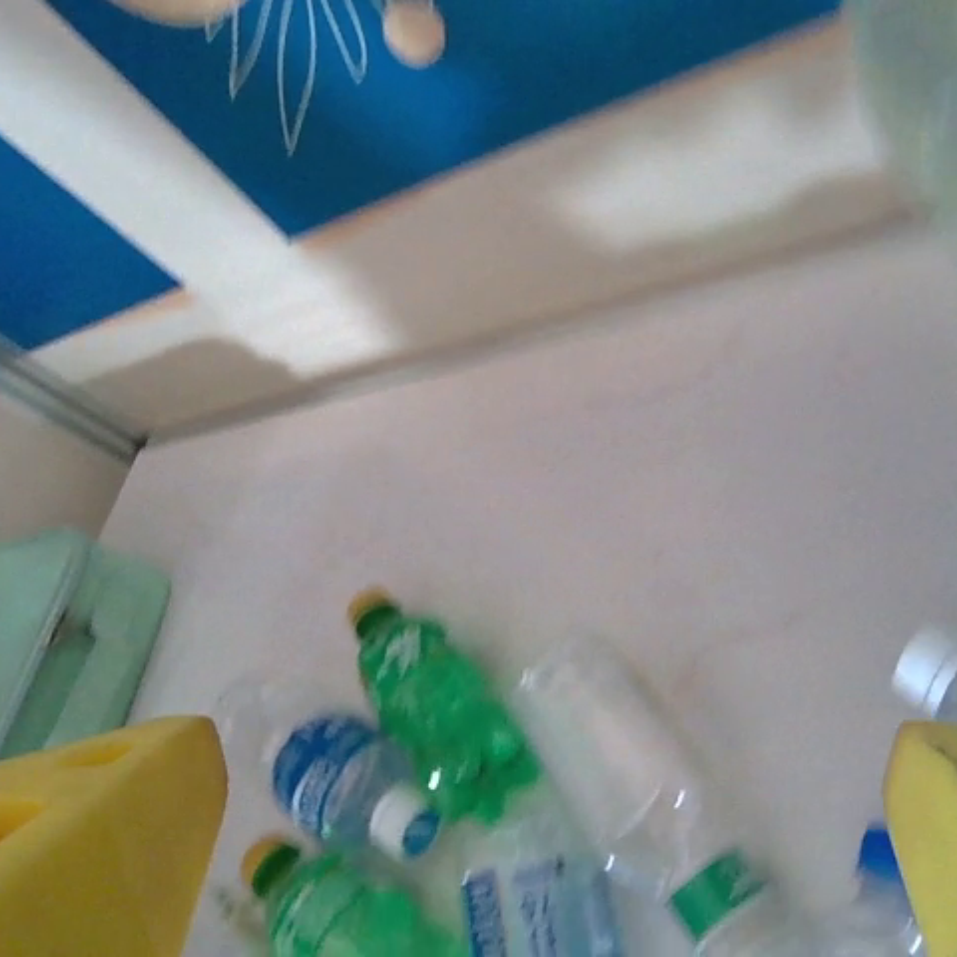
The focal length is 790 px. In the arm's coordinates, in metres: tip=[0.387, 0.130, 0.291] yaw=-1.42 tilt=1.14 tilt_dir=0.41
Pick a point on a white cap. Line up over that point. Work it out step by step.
White cap: at (936, 656)
Where the gripper would land: (916, 939)
Error right in the picture ≈ 0.035 m
Error up in the picture ≈ 0.090 m
Picture right, in the arm's axes = (cos(yaw), sin(yaw)) = (cos(-1.42), sin(-1.42)) = (0.150, -0.989)
Picture up, in the arm's axes = (-sin(yaw), cos(yaw)) = (0.989, 0.150)
Move = error right · picture right + error up · picture up = 0.035 · (0.150, -0.989) + 0.090 · (0.989, 0.150) = (0.094, -0.021) m
Target = tip + move = (0.387, 0.130) + (0.094, -0.021) = (0.481, 0.109) m
Distance to move = √(0.094² + (-0.021)²) = 0.096 m
Lined up before the move (within 0.02 m)? 0.096 ≥ 0.02, so no
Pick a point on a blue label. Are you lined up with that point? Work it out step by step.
Blue label: at (319, 748)
Where the gripper would land: (916, 939)
Error right in the picture ≈ -0.264 m
Error up in the picture ≈ 0.091 m
Picture right, in the arm's axes = (cos(yaw), sin(yaw)) = (cos(-1.42), sin(-1.42)) = (0.150, -0.989)
Picture up, in the arm's axes = (-sin(yaw), cos(yaw)) = (0.989, 0.150)
Move = error right · picture right + error up · picture up = -0.264 · (0.150, -0.989) + 0.091 · (0.989, 0.150) = (0.050, 0.275) m
Target = tip + move = (0.387, 0.130) + (0.050, 0.275) = (0.437, 0.405) m
Distance to move = √(0.050² + 0.275²) = 0.280 m
Lined up (within 0.02 m)? 0.280 ≥ 0.02, so no
